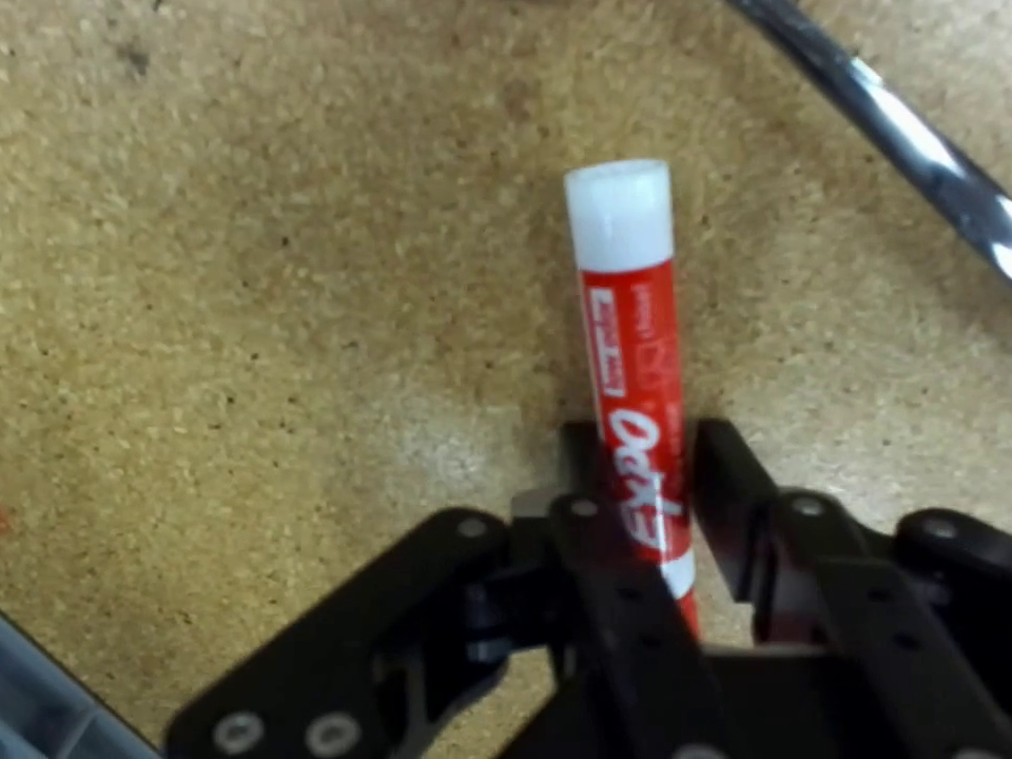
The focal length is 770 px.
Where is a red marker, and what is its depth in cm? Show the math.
Position in the image: (629, 348)
Edges: (595, 401), (682, 396)
Size in the image = √((682 - 595)² + (401 - 396)²) = 87 px
True size ≈ 1.7 cm
Depth = focal length × true size / size in the image = 770 × 1.7 / 87 = 15.0 cm
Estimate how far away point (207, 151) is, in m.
0.148
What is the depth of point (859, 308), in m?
0.160
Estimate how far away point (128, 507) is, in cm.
18.0
